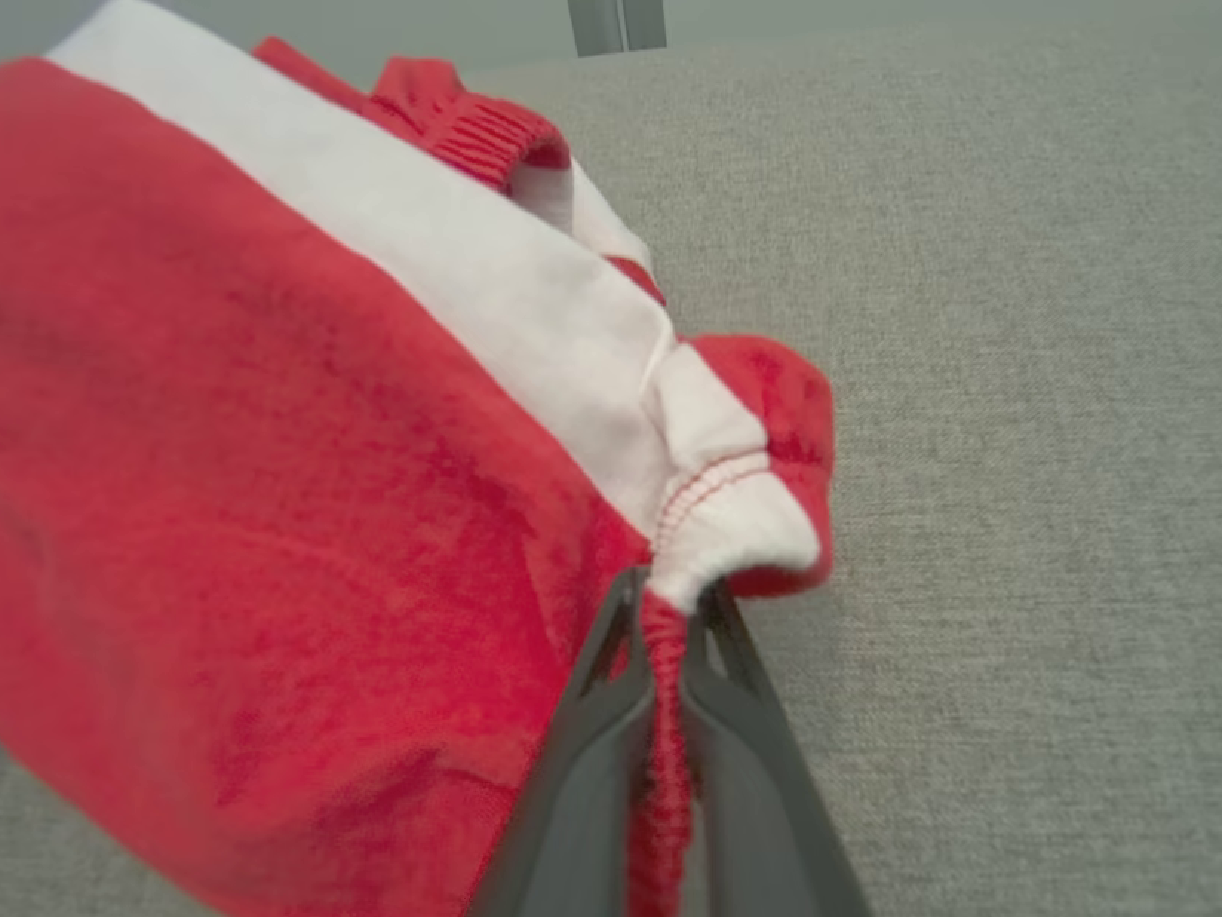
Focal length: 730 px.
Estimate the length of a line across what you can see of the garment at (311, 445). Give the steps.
True span ≈ 13.5 cm
Edge pixels: (129, 848), (471, 94)
Span in the image = √((471 - 129)² + (848 - 94)²) = 828 px
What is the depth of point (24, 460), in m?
0.101
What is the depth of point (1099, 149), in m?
0.221
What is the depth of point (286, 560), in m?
0.101
